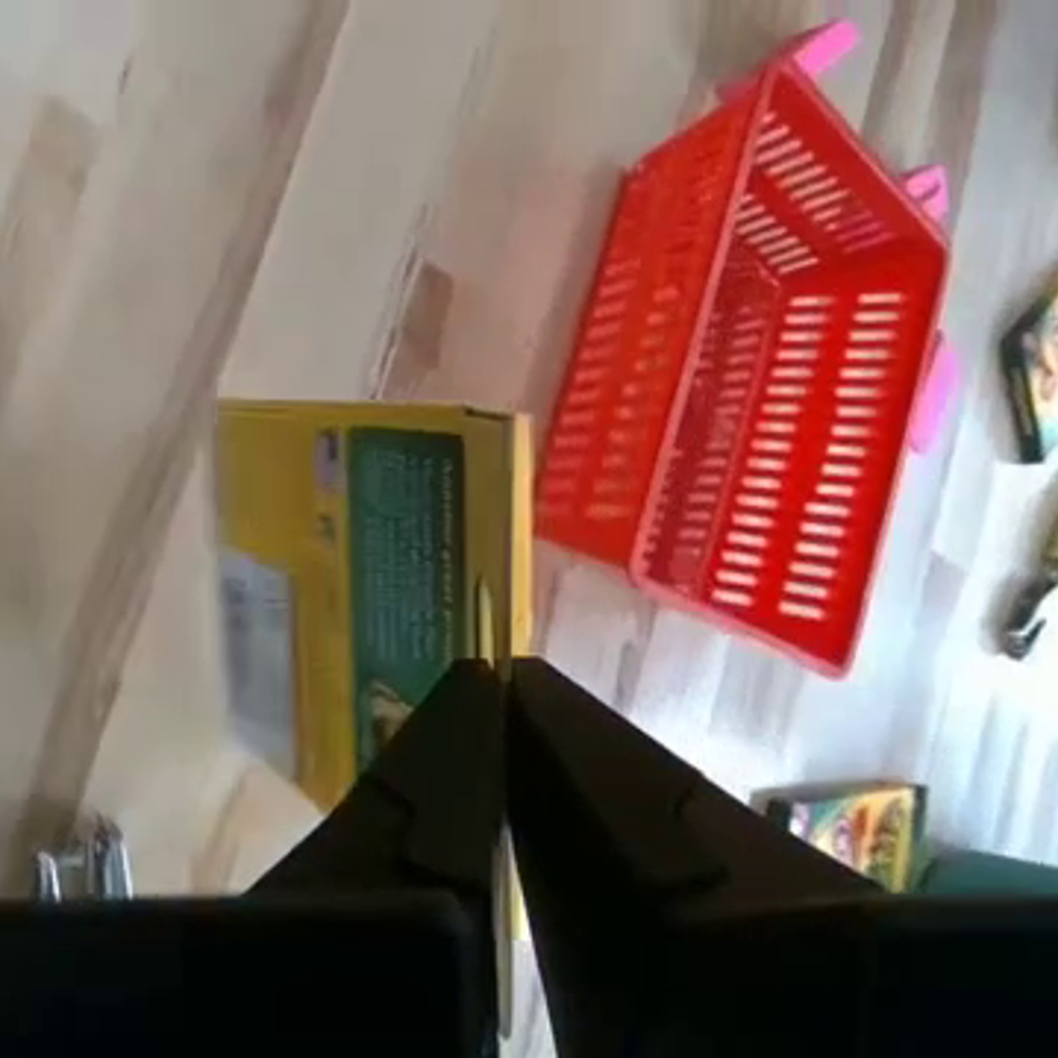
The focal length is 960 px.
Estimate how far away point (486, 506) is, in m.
0.112
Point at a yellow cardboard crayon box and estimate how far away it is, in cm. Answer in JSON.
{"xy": [368, 489], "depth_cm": 13.6}
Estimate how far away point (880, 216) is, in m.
0.302
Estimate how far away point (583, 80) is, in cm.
28.7
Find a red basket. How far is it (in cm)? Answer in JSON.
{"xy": [730, 427], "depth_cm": 33.5}
